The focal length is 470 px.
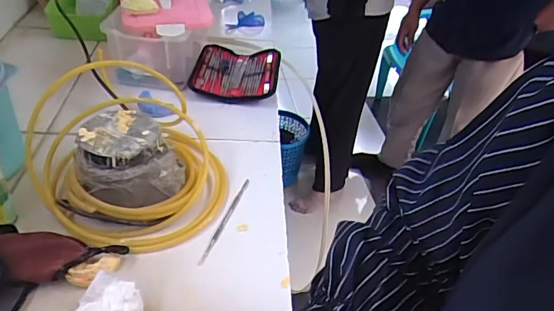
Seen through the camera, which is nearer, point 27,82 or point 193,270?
point 193,270

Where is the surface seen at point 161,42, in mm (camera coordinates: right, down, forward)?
(-209, -204, 842)

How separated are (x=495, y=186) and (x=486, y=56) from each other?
115.8cm

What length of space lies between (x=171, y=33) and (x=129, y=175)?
1.146 feet

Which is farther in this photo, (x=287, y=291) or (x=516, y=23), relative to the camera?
(x=516, y=23)

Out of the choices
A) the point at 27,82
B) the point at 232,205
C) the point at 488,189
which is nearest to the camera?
the point at 488,189

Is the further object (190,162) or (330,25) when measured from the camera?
(330,25)

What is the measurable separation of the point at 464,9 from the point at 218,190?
95.6cm

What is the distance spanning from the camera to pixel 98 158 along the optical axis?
0.589 meters

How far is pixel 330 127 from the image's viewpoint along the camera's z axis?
5.798 ft

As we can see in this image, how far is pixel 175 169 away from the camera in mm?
650

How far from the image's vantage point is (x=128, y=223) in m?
0.611

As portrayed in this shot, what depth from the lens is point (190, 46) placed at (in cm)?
103.6

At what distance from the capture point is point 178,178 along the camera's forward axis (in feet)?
2.150

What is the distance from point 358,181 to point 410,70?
52.8 centimetres

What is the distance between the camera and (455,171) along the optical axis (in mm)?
350

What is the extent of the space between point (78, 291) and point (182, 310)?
5.18 inches

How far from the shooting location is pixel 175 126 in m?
0.792

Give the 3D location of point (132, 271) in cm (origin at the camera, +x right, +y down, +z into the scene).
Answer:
(-17.8, 14.4, 57.4)

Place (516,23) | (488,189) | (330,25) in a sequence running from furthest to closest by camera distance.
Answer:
(330,25)
(516,23)
(488,189)

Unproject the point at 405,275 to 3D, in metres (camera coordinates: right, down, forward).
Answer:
(0.098, 0.092, 0.357)

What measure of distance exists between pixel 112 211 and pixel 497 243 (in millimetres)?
479

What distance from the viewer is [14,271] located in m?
0.536
